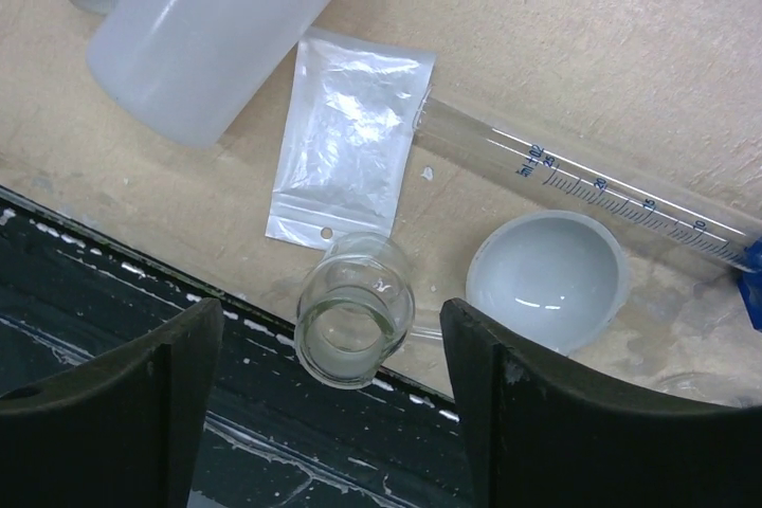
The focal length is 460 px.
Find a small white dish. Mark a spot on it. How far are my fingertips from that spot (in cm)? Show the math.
Where the fingertips would meet: pixel (332, 308), depth ≈ 15.0 cm
Small white dish: pixel (547, 283), depth ≈ 20.1 cm
Ahead = object depth - fingertip depth = 20.1 - 15.0 = 5.1 cm
Right of the fingertips ≈ 9.5 cm
Down from the fingertips ≈ -0.6 cm
Straight-line distance = sqrt(ahead^2 + right^2 + down^2) = sqrt(5.1^2 + 9.5^2 + (-0.6)^2) = 10.8 cm
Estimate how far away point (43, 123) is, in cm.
22.8
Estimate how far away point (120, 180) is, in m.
0.23
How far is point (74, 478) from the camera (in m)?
0.07
